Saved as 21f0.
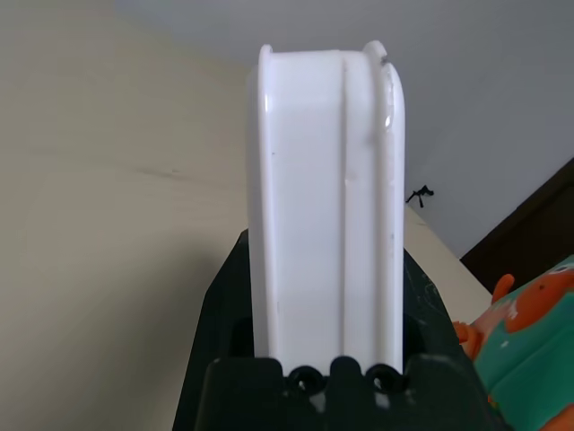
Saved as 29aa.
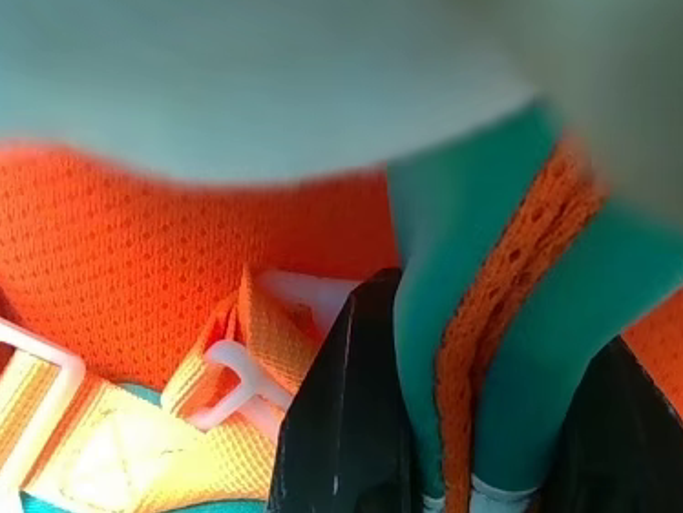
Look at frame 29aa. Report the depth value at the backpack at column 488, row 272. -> Roughly 71 millimeters.
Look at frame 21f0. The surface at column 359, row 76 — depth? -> Roughly 64 millimeters.
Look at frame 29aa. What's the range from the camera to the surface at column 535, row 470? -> Roughly 88 millimeters.
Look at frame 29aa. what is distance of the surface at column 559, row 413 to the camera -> Roughly 82 millimeters.
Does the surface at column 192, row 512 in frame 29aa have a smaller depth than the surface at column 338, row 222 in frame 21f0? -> No.
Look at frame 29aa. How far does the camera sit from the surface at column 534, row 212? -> Roughly 67 millimeters.
